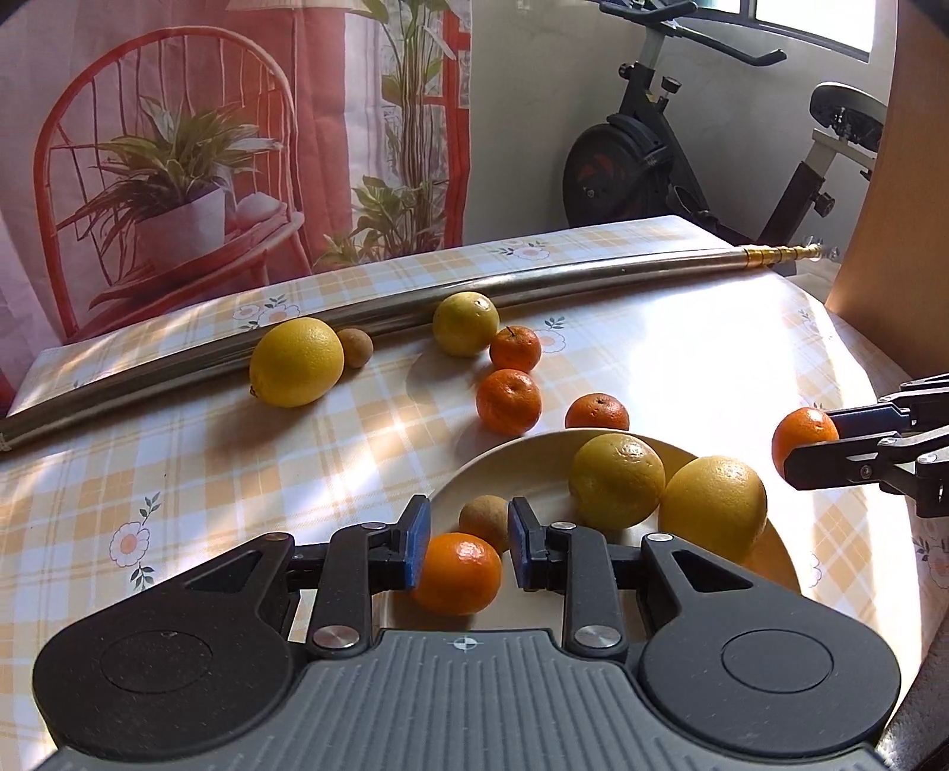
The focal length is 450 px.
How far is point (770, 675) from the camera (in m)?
0.043
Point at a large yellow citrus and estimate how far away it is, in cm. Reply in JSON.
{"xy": [298, 360], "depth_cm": 25.1}
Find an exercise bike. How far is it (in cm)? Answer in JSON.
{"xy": [627, 167], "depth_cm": 106.6}
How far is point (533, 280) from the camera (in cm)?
35.6
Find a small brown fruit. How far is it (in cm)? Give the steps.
Position in the image: (357, 344)
Opposite edges: (352, 329), (362, 366)
Size in the image = sqrt((362 - 352)^2 + (366 - 329)^2) = 38 px
True size: about 2.7 cm
Distance from the camera = focal length * true size / size in the image = 450 * 2.7 / 38 = 32.0 cm
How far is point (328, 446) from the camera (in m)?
0.255
